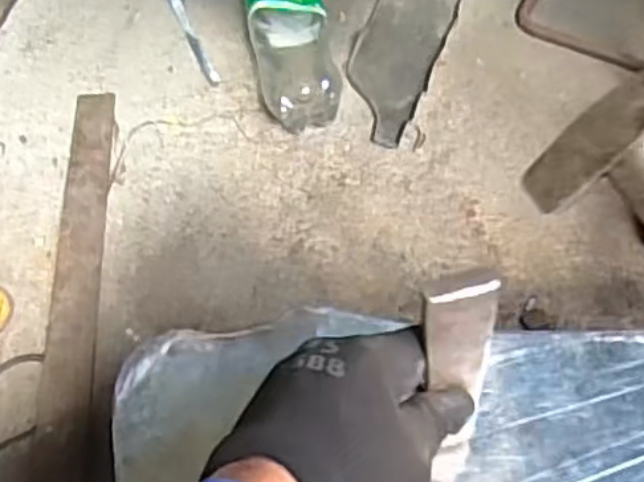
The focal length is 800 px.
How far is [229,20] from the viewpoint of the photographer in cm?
110.6

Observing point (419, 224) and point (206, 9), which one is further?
point (206, 9)

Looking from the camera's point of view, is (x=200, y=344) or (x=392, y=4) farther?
(x=392, y=4)

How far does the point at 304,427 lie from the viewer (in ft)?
1.191

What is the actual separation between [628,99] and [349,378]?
175 millimetres

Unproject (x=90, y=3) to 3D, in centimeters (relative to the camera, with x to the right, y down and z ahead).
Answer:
(-33.7, -34.7, 113.6)

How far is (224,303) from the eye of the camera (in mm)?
882

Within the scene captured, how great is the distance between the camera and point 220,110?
102.4 cm

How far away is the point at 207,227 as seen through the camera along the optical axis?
3.053 ft

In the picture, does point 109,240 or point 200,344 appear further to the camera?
point 109,240

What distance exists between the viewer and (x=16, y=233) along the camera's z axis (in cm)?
92.3

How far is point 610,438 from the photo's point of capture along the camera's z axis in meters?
0.504

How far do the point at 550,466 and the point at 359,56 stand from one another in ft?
2.259

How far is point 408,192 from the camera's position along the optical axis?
37.61 inches

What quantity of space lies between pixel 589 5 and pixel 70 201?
29.01 inches

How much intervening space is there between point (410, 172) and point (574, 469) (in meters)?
0.524

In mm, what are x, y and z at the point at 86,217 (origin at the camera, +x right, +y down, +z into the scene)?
(-276, -27, 925)

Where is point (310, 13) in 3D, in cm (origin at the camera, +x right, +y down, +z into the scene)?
(-1.5, -29.5, 103.6)

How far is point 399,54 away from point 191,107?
0.281 meters

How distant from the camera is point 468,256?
0.907 m

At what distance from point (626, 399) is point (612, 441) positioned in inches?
1.15

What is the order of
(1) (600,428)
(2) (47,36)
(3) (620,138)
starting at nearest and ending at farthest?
(3) (620,138)
(1) (600,428)
(2) (47,36)

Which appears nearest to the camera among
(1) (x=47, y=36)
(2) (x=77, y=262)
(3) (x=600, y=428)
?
(3) (x=600, y=428)
